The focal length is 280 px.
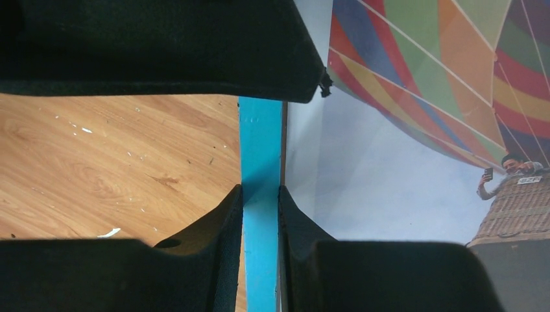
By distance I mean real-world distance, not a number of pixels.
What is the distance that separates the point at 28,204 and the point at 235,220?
0.293 meters

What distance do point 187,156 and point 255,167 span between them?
0.296 feet

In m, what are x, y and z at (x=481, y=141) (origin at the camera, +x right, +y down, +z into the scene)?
(0.117, -0.007, 0.155)

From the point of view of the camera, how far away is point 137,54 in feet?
0.206

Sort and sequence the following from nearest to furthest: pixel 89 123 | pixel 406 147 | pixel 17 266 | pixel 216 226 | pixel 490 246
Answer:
1. pixel 17 266
2. pixel 216 226
3. pixel 406 147
4. pixel 490 246
5. pixel 89 123

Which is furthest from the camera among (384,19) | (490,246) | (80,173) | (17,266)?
(80,173)

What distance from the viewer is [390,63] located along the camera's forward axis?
14.2cm

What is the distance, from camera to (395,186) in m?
0.173

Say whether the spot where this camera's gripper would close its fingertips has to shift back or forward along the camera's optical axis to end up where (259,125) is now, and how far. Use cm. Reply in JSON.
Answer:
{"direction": "back", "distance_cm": 1.8}

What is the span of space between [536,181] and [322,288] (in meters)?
0.196

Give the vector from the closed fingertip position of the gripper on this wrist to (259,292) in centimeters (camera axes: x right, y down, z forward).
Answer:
(-0.2, 6.4, 1.8)

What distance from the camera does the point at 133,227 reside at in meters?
0.256

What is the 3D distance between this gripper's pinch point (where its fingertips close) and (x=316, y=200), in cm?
5.1

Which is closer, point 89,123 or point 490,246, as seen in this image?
point 490,246

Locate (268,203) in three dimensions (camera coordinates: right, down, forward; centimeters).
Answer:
(-0.2, 2.5, 14.5)

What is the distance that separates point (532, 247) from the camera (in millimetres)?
179

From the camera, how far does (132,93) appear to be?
0.208 feet

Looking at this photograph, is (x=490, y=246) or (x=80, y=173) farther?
(x=80, y=173)

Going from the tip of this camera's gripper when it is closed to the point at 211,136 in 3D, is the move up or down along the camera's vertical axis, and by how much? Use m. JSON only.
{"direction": "up", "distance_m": 0.032}

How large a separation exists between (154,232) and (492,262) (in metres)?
0.267

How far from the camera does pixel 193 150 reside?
0.206 meters

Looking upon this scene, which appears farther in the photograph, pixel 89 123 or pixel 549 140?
pixel 89 123

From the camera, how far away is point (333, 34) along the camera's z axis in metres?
0.138

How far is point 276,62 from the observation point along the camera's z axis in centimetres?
7.2

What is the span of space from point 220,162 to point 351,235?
0.351 feet

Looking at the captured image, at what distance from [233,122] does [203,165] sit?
4.3 centimetres

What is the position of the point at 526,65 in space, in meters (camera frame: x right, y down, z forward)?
(0.125, -0.043, 0.136)
